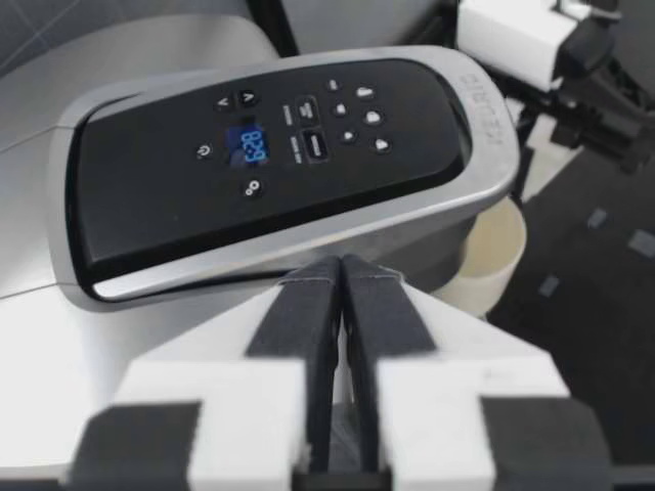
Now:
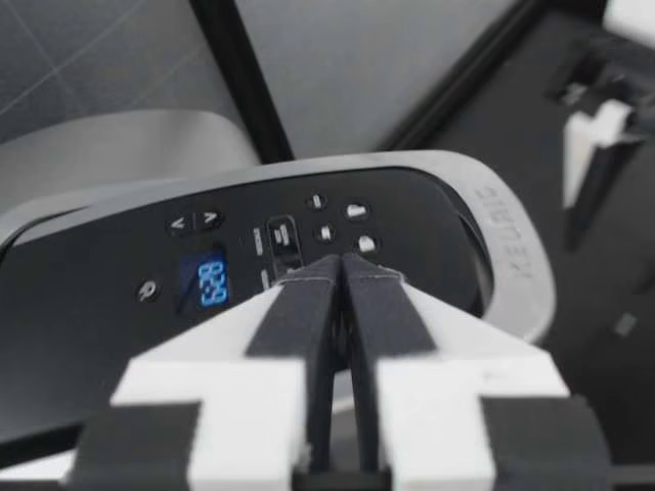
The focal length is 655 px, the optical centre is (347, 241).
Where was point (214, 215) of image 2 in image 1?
[251, 95]
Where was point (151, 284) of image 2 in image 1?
[206, 147]
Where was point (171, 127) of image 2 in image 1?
[206, 29]
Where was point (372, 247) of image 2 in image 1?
[377, 119]
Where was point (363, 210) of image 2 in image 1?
[370, 91]
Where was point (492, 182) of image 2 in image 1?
[474, 71]
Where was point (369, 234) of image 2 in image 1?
[375, 110]
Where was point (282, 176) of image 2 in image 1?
[304, 66]
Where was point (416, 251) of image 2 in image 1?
[412, 122]
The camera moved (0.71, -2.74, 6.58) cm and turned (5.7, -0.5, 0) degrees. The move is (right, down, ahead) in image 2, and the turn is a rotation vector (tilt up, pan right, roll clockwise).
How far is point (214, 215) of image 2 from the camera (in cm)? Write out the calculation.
In image 1: (251, 95)
Lens distortion: small
With the camera's turn undone = (251, 95) rotated by (-5.7, 0.5, 0) degrees = (258, 162)
Shift in y = 162 − 215 = -53 px
Pixels from centre = 162 − 241 = -79 px
Depth = (focal length × move down − pixels from centre × move ahead) ÷ shift = (655 × (-2.74) − (-79) × 6.58) ÷ (-53) = (-1794.7 − (-519.82)) ÷ (-53) = -1274.88 ÷ (-53) = 24.1 cm
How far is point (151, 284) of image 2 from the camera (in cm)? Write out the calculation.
In image 1: (206, 147)
Lens distortion: small
With the camera's turn undone = (206, 147) rotated by (-5.7, 0.5, 0) degrees = (213, 213)
Shift in y = 213 − 284 = -71 px
Pixels from centre = 213 − 241 = -28 px
Depth = (focal length × move down − pixels from centre × move ahead) ÷ shift = (655 × (-2.74) − (-28) × 6.58) ÷ (-71) = (-1794.7 − (-184.24)) ÷ (-71) = -1610.46 ÷ (-71) = 22.7 cm
